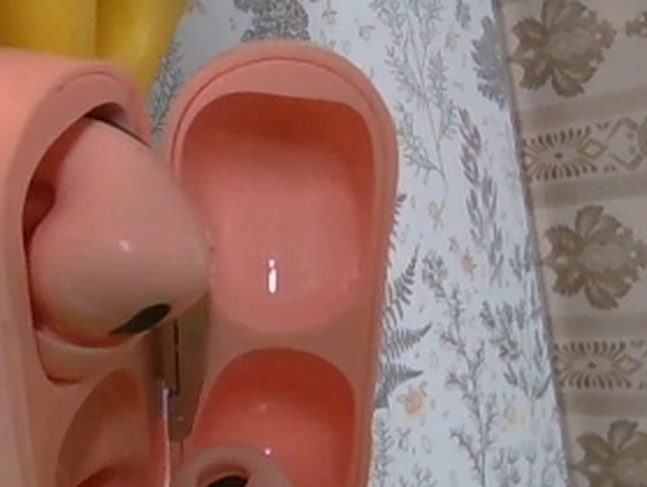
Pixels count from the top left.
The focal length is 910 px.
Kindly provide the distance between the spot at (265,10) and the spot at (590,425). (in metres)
0.371 m
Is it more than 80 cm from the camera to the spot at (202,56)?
no
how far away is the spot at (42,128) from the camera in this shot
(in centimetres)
6.7 cm
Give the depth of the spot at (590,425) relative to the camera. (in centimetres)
63.4 cm
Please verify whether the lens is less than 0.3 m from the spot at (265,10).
no
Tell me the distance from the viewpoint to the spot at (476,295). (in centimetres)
54.6 cm
